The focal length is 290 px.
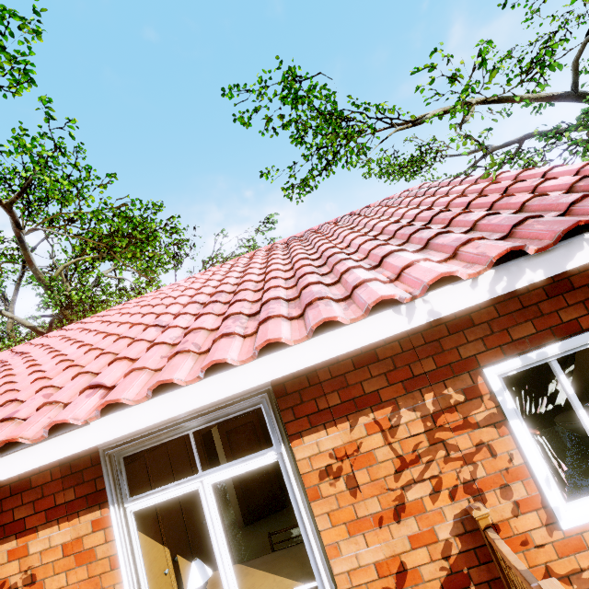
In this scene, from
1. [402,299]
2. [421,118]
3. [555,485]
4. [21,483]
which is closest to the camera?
[402,299]

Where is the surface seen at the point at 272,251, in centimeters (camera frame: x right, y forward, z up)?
(-49, 665, 97)

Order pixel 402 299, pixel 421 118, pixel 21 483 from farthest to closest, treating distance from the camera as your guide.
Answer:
pixel 421 118
pixel 21 483
pixel 402 299

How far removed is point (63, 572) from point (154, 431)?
5.33 ft

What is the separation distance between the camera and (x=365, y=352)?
118 inches

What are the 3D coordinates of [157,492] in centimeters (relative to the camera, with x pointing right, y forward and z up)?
(-142, 306, -206)

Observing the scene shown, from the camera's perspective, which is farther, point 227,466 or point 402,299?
point 227,466

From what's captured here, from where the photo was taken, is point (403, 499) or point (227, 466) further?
point (227, 466)

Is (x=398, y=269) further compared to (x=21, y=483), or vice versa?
(x=21, y=483)

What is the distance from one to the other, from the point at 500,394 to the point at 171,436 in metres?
3.31

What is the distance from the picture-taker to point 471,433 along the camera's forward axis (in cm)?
274

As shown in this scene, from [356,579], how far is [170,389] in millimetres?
2388

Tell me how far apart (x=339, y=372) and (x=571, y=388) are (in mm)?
2112

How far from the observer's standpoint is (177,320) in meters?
4.18

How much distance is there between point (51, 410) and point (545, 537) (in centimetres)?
470

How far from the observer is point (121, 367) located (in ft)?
11.1

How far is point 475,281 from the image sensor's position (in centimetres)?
240

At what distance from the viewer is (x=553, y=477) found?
269cm

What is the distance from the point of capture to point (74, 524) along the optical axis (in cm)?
308

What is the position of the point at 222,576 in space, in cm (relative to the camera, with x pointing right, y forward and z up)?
(-70, 283, -271)

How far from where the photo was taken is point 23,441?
2.62 metres

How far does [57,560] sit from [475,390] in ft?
14.9

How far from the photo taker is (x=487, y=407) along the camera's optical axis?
2768 millimetres
